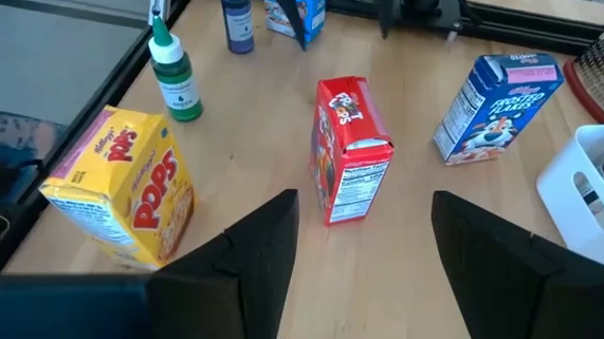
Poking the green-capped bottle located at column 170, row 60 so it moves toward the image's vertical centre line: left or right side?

left

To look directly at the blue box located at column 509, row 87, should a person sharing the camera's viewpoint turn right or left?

right

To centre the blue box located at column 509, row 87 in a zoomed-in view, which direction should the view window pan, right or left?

right

